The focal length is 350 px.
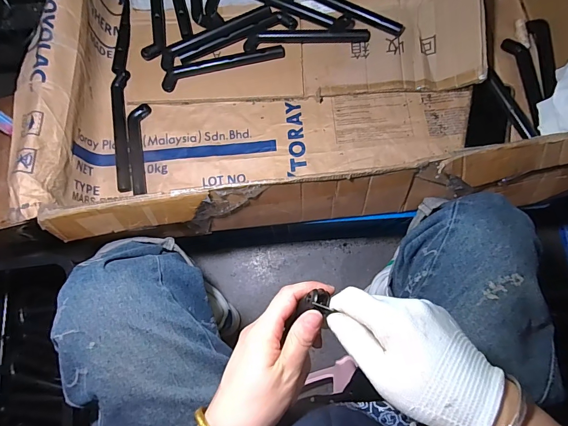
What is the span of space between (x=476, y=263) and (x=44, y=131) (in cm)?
64.1

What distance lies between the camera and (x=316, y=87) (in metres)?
0.69

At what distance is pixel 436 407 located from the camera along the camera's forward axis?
0.756 feet

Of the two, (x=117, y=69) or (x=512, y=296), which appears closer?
(x=512, y=296)

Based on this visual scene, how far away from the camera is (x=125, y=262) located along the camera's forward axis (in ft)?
1.37

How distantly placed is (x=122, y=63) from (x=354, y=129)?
0.48m

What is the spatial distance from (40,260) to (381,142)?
0.87 metres

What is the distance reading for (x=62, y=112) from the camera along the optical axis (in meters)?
0.57

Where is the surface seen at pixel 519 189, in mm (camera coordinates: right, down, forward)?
(406, -40, 602)

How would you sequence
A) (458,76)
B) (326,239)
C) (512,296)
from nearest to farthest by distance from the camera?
(512,296), (458,76), (326,239)

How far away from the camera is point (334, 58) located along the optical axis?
27.51 inches

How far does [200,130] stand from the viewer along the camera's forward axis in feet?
2.27

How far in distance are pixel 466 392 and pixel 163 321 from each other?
31.6 centimetres

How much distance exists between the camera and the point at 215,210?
1.903 ft

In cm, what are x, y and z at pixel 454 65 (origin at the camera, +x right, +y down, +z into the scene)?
(32.0, -27.7, 65.8)

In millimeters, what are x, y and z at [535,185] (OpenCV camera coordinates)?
(426, -47, 592)

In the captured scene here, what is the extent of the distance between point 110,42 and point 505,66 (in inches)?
31.29

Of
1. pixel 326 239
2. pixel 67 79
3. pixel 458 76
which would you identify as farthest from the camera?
pixel 326 239

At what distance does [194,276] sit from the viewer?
484mm

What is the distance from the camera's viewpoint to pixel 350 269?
849 millimetres

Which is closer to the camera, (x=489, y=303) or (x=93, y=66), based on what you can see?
(x=489, y=303)

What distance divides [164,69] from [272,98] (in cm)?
21.8

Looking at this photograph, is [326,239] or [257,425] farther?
[326,239]
